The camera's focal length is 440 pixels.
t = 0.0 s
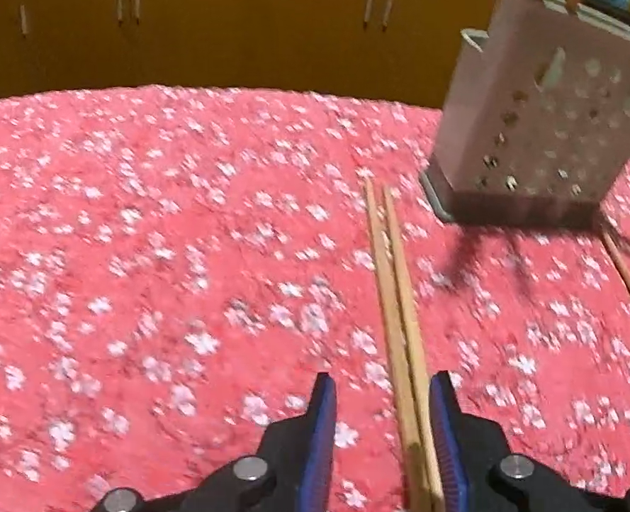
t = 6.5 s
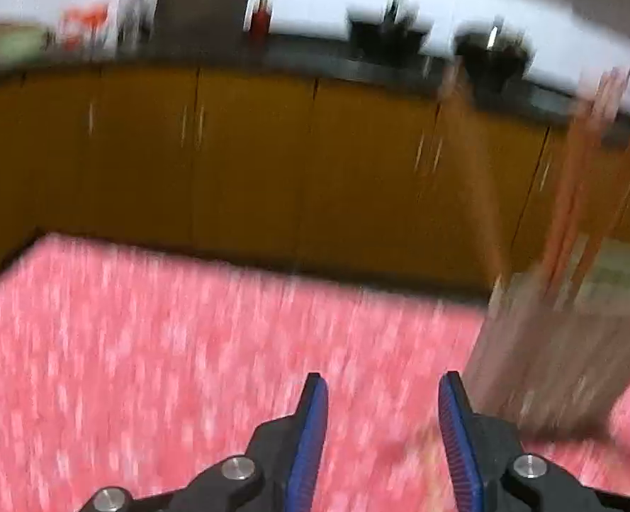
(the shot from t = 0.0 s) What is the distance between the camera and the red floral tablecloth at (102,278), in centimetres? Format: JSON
{"value_cm": 20.1}

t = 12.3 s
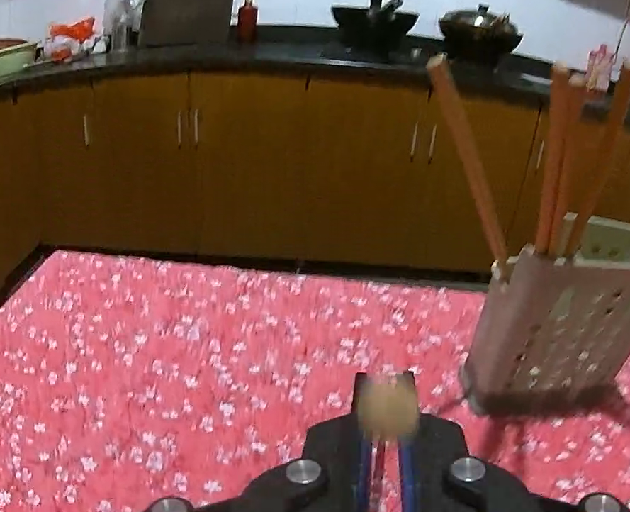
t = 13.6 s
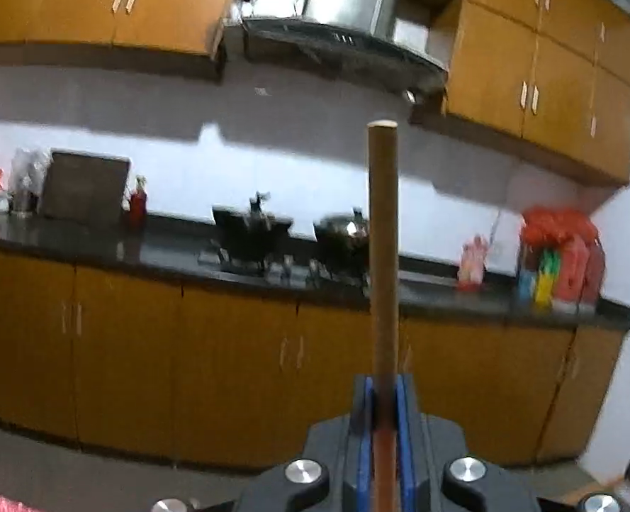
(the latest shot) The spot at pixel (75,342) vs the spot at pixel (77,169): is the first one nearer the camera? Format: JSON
{"value": true}

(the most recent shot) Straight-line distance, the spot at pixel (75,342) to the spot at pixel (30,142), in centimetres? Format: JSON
{"value_cm": 105.9}

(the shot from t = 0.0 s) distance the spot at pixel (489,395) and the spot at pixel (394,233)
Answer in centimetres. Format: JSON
{"value_cm": 10.4}

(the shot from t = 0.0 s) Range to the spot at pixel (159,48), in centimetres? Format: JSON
{"value_cm": 121.0}

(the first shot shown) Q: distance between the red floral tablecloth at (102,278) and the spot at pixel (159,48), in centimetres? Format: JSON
{"value_cm": 127.2}

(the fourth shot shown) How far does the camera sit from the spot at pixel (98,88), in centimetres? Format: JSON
{"value_cm": 172.4}

